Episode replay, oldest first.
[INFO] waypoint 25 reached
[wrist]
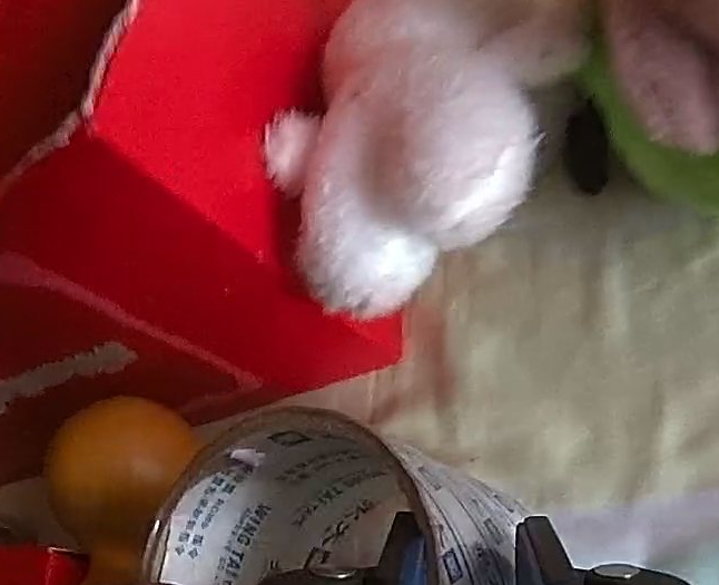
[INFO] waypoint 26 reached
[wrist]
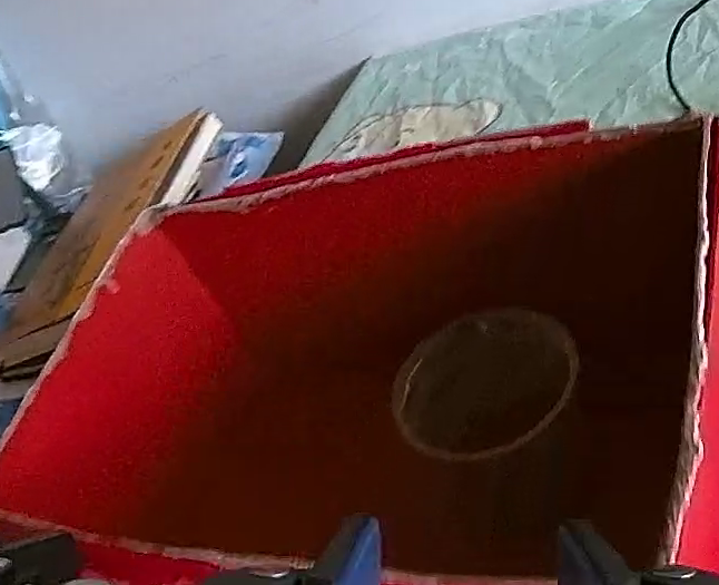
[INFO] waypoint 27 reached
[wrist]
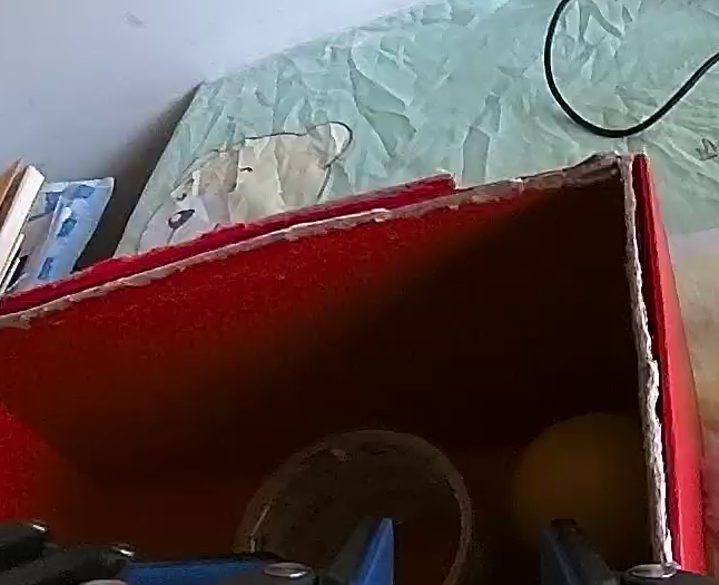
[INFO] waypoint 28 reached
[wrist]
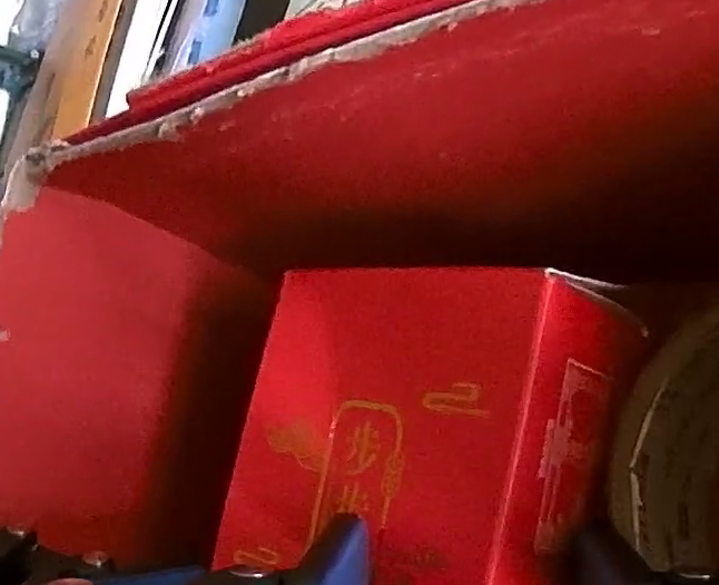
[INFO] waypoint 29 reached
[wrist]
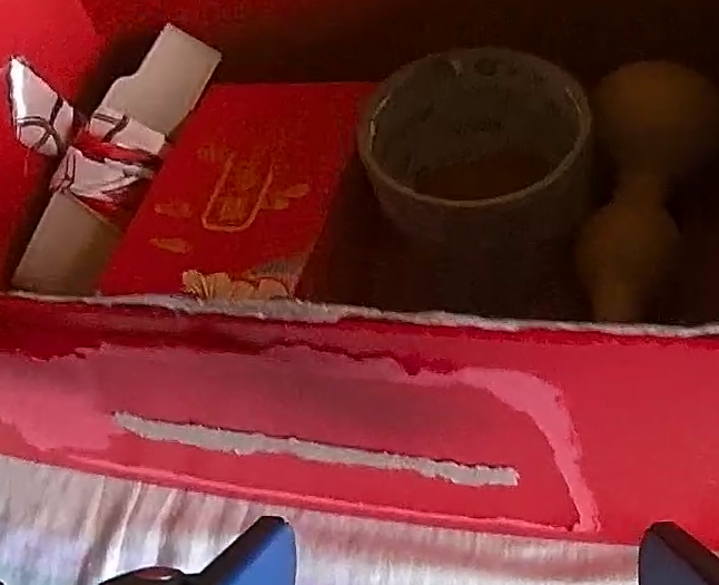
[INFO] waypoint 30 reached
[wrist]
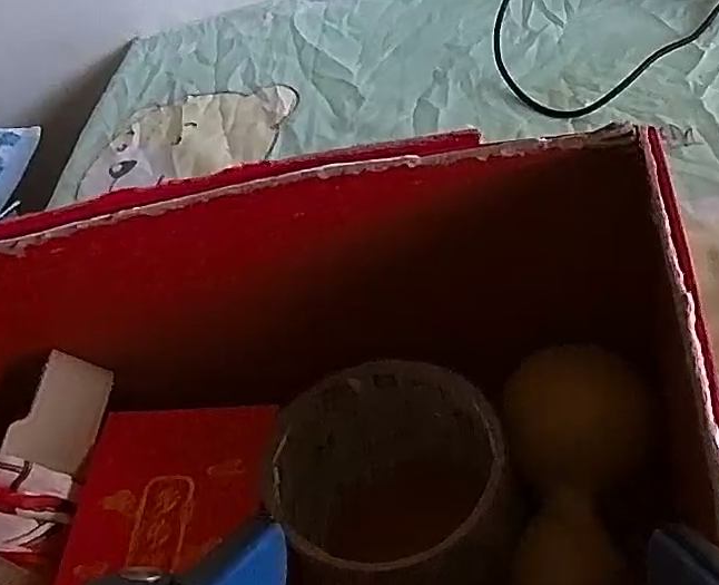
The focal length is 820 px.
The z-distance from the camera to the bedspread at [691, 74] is 17 in.
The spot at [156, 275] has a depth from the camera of 12 in.
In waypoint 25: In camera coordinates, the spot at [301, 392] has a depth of 11 in.
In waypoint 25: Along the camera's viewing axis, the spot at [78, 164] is 7 in out.
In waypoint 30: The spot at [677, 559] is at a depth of 4 in.
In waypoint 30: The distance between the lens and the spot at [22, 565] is 12 in.
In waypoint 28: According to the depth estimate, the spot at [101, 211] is 9 in from the camera.
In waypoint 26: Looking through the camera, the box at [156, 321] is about 17 in away.
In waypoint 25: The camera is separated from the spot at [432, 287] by 10 in.
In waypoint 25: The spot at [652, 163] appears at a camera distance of 7 in.
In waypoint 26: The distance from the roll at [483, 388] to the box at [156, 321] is 7 in.
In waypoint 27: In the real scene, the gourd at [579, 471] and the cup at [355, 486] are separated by 3 in, point to point.
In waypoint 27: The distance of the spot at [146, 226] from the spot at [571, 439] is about 15 in.
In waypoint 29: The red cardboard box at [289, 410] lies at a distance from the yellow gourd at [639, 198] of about 6 in.
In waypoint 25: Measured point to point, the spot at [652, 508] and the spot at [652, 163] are 3 in apart.
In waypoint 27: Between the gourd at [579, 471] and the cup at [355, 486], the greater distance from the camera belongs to the cup.
